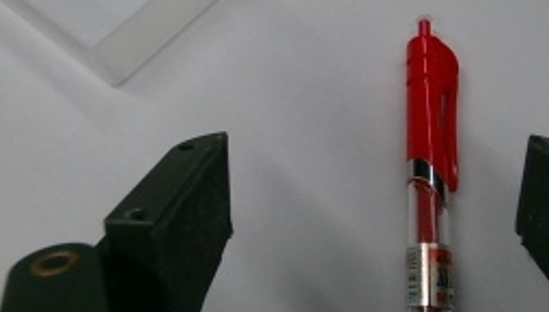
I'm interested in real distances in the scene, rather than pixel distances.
A straight line from point (x=283, y=11) to point (x=356, y=95) would be 4.4 centimetres long.
From the viewpoint of this photo, point (x=371, y=183) is 13.4 centimetres away.
From the lens, point (x=136, y=298) is about 7.0 centimetres away.
Point (x=356, y=95) sits deeper in the scene than point (x=250, y=295), by 2.0 centimetres.
Relative to the camera, point (x=261, y=72) sits at a depth of 15.6 centimetres.
From the viewpoint of this photo, point (x=283, y=11) is 16.6 centimetres away.
The camera's distance to point (x=429, y=11) comes out to 15.7 centimetres.
Going straight from point (x=429, y=11) to point (x=250, y=295) covers 11.0 centimetres.
